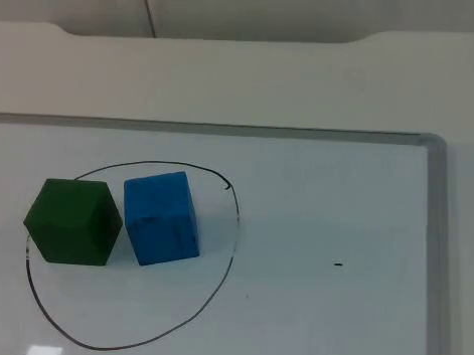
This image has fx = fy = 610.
Is it wrong to say that the green cube seen at [72, 221] sits left of the blue cube seen at [159, 208] from the camera's point of view?
(1) yes
(2) no
Answer: 2
If this image were split down the middle into two tiles, which tile would lack the blue cube seen at [159, 208], left or right?
(1) right
(2) left
Answer: 1
Nudging the board seen at [322, 316] so it sits further from the image's vertical centre line means moving it which way, right or left?
(1) right
(2) left
Answer: 1
If a hook dragged the board seen at [322, 316] horizontally until it lined up with the picture's centre, would it move right or left?
(1) left
(2) right
Answer: 1
